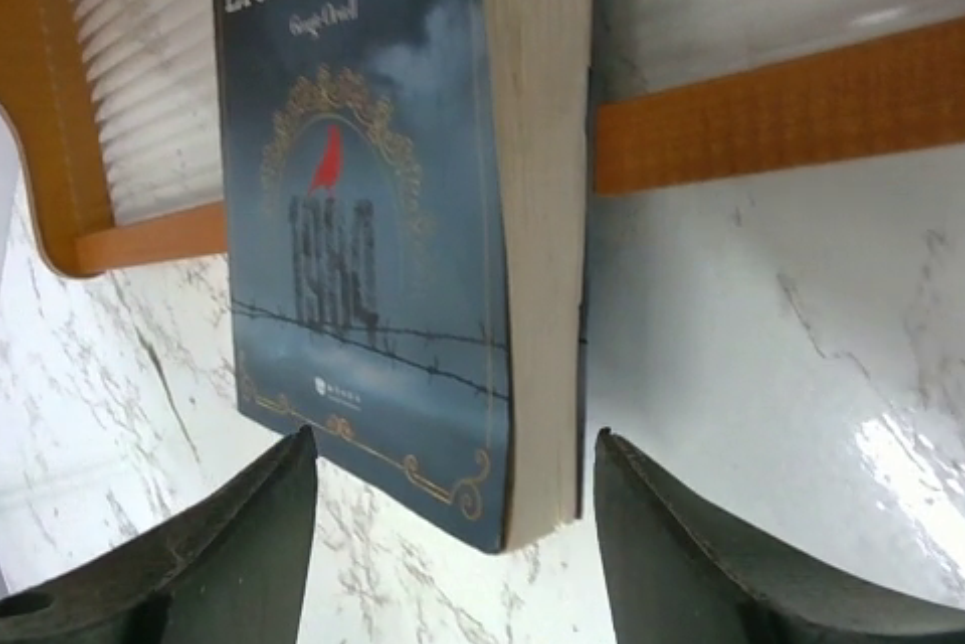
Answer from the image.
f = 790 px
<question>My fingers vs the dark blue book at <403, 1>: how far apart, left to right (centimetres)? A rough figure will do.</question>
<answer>1 left</answer>
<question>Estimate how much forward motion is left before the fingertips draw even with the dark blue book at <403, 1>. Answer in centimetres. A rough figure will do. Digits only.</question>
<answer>9</answer>
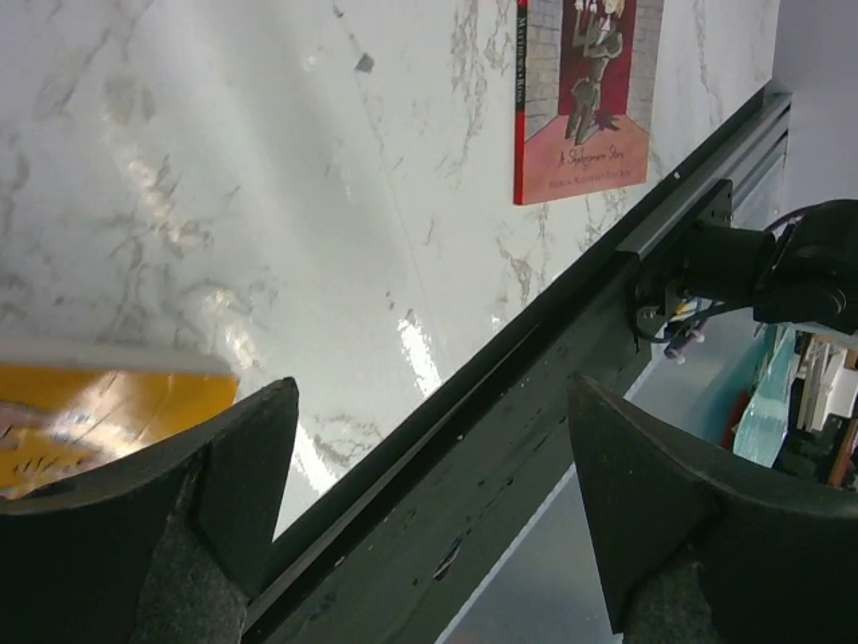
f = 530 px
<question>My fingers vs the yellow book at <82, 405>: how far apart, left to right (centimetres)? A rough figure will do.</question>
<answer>9 left</answer>
